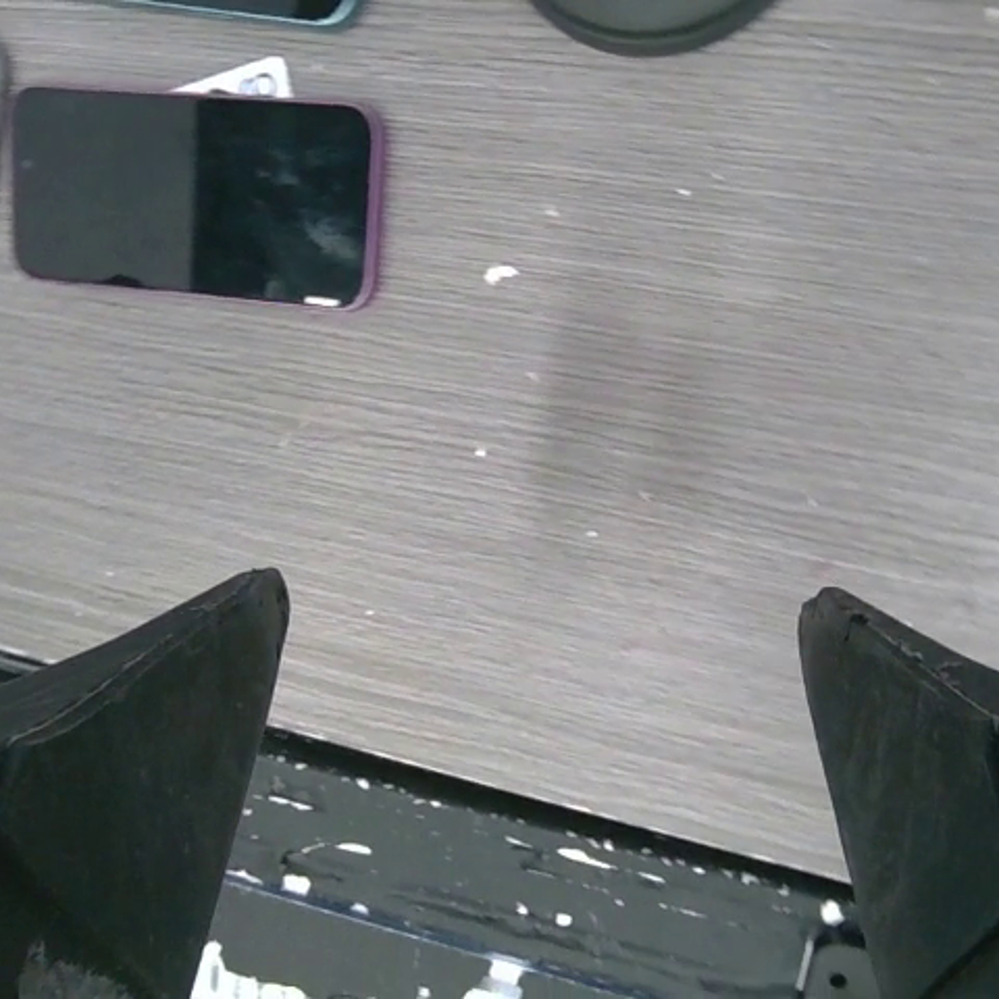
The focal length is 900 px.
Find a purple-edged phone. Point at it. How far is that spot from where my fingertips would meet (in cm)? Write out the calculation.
Where the fingertips would meet: at (536, 604), depth ~ 14.9 cm
Purple-edged phone: at (190, 192), depth ~ 32.3 cm
Forward = object depth - fingertip depth = 32.3 - 14.9 = 17.4 cm
Right of the fingertips ~ -12.9 cm
Down from the fingertips ~ -12.9 cm
Distance = sqrt(forward**2 + right**2 + down**2) = sqrt(17.4**2 + (-12.9)**2 + (-12.9)**2) = 25.2 cm
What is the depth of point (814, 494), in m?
0.303
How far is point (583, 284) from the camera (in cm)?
30.8
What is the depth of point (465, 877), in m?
0.356
